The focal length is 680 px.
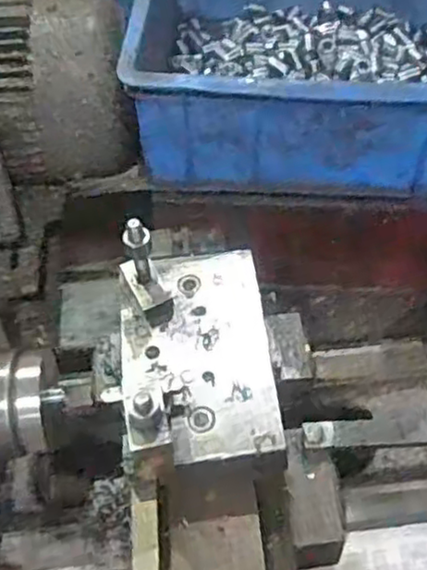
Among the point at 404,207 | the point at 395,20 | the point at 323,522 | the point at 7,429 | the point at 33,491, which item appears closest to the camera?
the point at 7,429

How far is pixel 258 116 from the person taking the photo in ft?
1.96

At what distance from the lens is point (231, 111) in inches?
23.34

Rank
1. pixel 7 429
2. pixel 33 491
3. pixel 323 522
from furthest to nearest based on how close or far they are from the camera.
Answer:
pixel 33 491 → pixel 323 522 → pixel 7 429

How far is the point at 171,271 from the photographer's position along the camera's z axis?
1.875 ft

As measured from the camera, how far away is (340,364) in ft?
1.98

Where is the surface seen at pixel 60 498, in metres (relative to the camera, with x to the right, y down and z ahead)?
(-0.126, 0.176, 0.591)

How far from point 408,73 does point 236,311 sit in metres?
0.34

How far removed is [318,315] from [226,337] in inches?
10.23

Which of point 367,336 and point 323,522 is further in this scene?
point 367,336

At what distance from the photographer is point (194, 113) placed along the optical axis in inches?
23.42

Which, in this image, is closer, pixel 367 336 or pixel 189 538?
pixel 189 538

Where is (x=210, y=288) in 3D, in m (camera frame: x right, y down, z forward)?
(-0.002, 0.002, 0.563)

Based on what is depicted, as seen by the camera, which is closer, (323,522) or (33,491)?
(323,522)

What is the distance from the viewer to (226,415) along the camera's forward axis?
1.631 feet

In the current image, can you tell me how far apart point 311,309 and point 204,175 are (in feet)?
0.71

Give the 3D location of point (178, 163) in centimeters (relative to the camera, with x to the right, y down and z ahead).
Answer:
(-3.2, -11.8, 64.3)

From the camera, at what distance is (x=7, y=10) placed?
0.66 metres

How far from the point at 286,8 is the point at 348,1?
77mm

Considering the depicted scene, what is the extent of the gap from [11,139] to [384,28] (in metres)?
0.43

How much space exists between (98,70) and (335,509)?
440 mm

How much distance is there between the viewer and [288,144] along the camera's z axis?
619 millimetres

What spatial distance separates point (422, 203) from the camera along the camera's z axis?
67.8 cm
